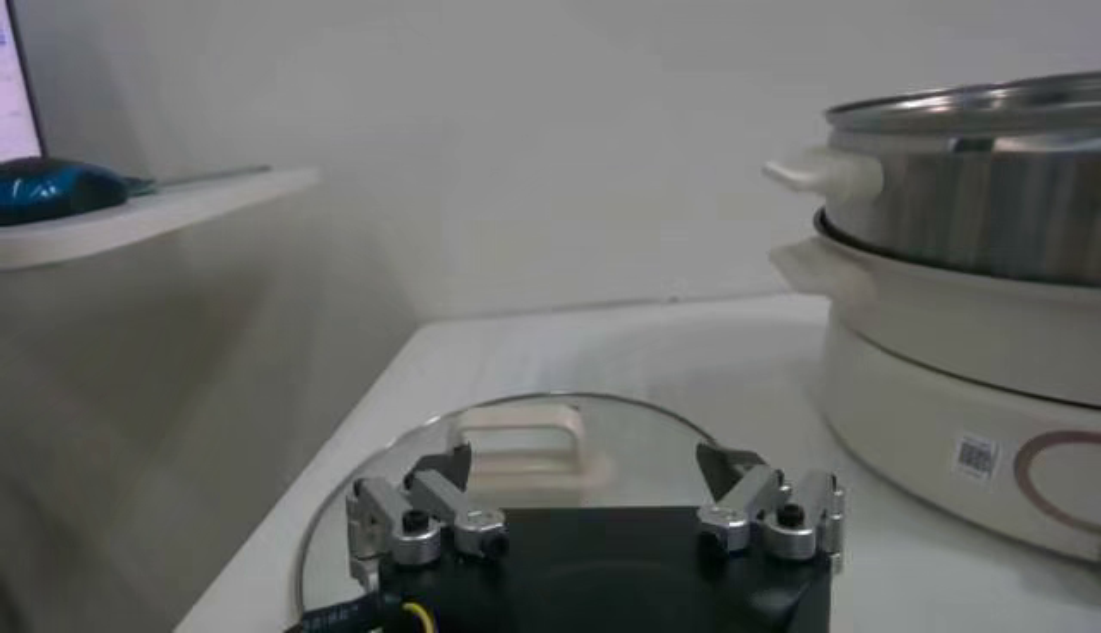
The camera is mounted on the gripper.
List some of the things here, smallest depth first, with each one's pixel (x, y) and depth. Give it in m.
1. glass pot lid: [991, 117]; 0.239 m
2. stainless steel steamer pot: [988, 179]; 0.244 m
3. white electric cooker: [977, 396]; 0.277 m
4. glass pot lid: [534, 449]; 0.345 m
5. blue computer mouse: [31, 190]; 0.346 m
6. white shelf: [174, 208]; 0.371 m

